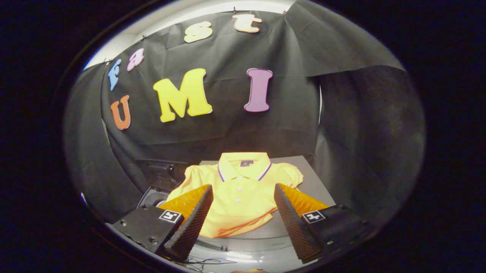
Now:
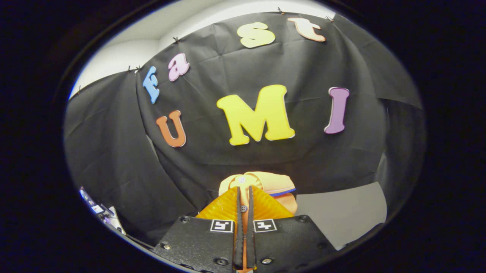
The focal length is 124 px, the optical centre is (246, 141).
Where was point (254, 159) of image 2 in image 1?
[182, 136]
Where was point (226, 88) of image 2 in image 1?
[162, 74]
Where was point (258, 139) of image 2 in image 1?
[182, 115]
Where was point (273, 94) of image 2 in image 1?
[194, 76]
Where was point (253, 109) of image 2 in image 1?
[178, 89]
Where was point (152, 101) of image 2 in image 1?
[111, 89]
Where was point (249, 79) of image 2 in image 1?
[180, 66]
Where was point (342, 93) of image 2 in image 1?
[263, 73]
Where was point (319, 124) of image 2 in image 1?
[239, 103]
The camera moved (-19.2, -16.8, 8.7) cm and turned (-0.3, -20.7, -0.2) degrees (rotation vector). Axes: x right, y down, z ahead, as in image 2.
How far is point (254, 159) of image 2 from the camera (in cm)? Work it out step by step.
Same point in image 1: (182, 136)
Lens distortion: too large to triangulate
Depth by eye: about 74.6 cm
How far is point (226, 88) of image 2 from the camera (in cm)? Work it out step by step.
Same point in image 1: (162, 74)
Lens distortion: too large to triangulate
Depth by eye: about 58.7 cm
